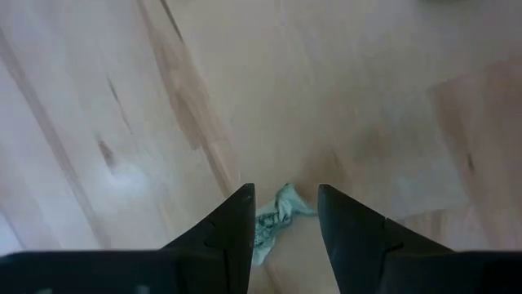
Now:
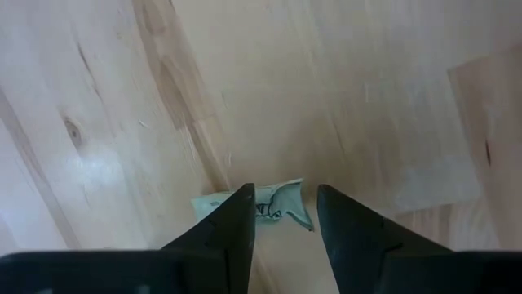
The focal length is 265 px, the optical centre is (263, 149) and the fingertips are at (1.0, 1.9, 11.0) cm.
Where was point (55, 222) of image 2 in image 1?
[91, 228]
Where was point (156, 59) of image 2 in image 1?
[173, 91]
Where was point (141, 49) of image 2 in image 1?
[160, 82]
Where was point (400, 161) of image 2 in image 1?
[390, 172]
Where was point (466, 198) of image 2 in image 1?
[455, 205]
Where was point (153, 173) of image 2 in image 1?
[174, 188]
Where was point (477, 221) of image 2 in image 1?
[468, 226]
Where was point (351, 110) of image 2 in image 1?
[342, 129]
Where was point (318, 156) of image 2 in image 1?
[315, 170]
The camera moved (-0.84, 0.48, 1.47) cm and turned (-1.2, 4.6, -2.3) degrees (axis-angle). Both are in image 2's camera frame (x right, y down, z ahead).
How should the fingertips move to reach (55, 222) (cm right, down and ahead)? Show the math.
Same point in image 1: (91, 228)
Lens distortion: small
Corrected for the turn = (91, 228) rotated by (1.2, -4.6, 2.3) degrees = (57, 219)
Disparity in y = 219 − 222 = -3 px, too small to triangulate
Depth ≈ 16.1 cm
Right of the camera ≈ -12.8 cm
Down from the camera ≈ 4.5 cm
Offset = (right, down, depth) − fingertips = (-12.8, 4.5, 16.1) − (1.0, 1.9, 11.0) = (-13.8, 2.6, 5.1) cm
Is that point where the fingertips would close? no
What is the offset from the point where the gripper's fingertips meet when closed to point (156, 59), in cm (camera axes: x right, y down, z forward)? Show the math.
Same point in image 1: (173, 91)
Lens distortion: small
Corrected for the turn = (173, 91) rotated by (1.2, -4.6, 2.3) degrees = (151, 79)
Disparity in y = 79 − 59 = 20 px
Pixels from centre = 79 − 149 = -70 px
Depth = (focal length × move down − pixels from centre × move ahead) ÷ disparity = (265 × 0.48 − (-70) × 1.47) ÷ 20 = (127.2 − (-102.9)) ÷ 20 = 230.1 ÷ 20 = 11.5 cm
Right of the camera = (x − centre x) × depth ÷ focal length = (156 − 263) × 11.5 ÷ 265 = -4.6 cm
Down from the camera = (y − centre y) × depth ÷ focal length = (59 − 149) × 11.5 ÷ 265 = -3.9 cm
Offset = (right, down, depth) − fingertips = (-4.6, -3.9, 11.5) − (1.0, 1.9, 11.0) = (-5.6, -5.8, 0.5) cm
Is that point where the fingertips would close? no
